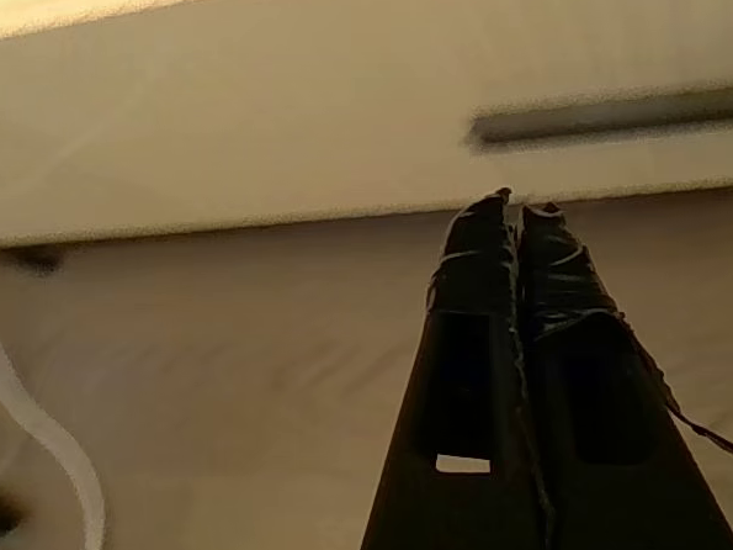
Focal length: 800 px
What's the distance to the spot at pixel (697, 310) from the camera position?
624 mm
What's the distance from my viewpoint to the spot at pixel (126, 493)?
831 mm
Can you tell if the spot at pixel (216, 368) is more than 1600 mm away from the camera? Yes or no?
No
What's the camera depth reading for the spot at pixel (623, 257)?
666 mm
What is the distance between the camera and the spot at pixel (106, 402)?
870 mm
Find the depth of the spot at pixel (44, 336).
930 mm
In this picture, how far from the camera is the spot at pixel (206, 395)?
820 mm
